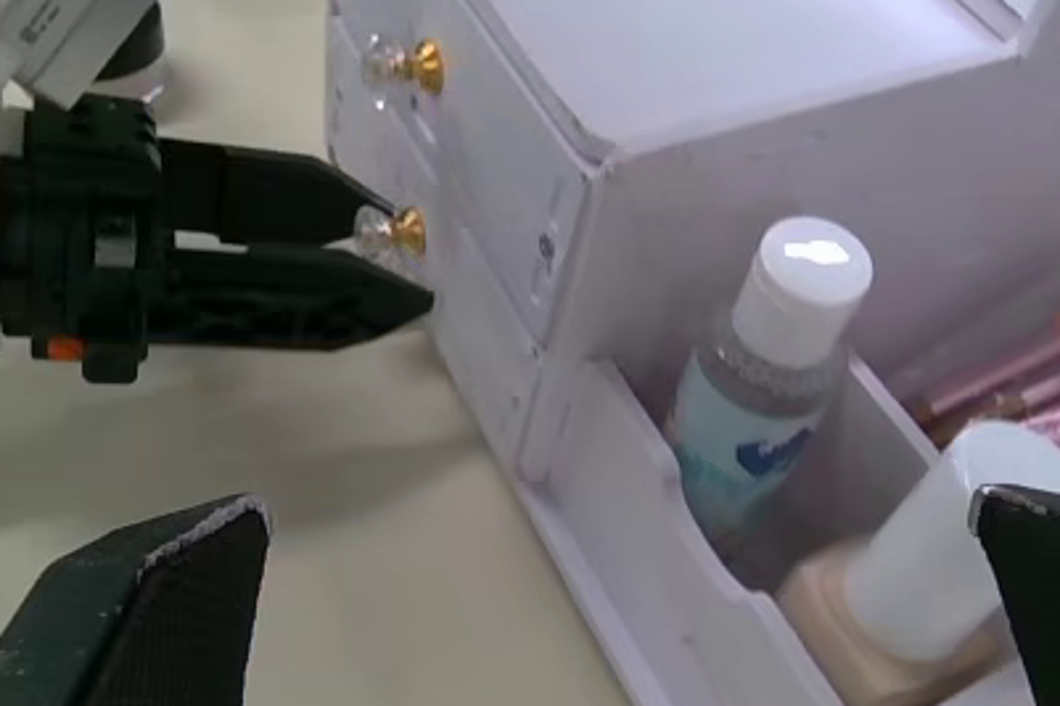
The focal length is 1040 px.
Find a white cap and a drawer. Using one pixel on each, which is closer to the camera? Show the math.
White cap: pixel (810, 278), depth ≈ 19.8 cm
Drawer: pixel (487, 136), depth ≈ 24.3 cm
Compare the depths: 19.8 < 24.3
Closer to the camera: white cap
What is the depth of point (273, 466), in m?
0.288
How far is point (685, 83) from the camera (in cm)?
22.2
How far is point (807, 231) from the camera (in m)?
0.204
